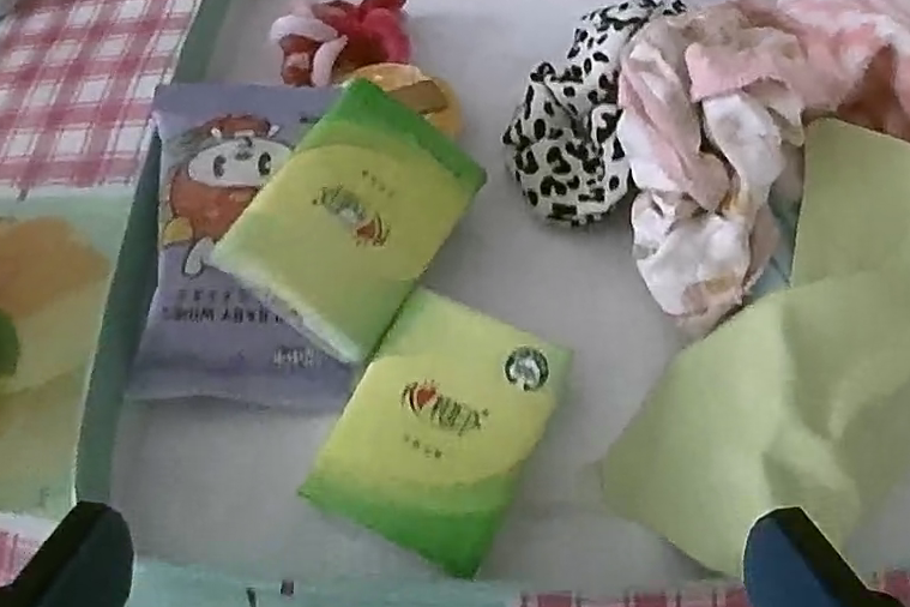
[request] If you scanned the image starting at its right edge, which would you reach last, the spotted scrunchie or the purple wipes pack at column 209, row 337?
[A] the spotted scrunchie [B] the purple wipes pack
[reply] B
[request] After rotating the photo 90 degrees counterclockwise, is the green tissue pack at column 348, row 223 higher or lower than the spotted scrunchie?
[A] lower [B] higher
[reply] A
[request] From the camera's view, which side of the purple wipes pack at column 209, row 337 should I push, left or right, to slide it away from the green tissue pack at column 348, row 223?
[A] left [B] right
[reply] B
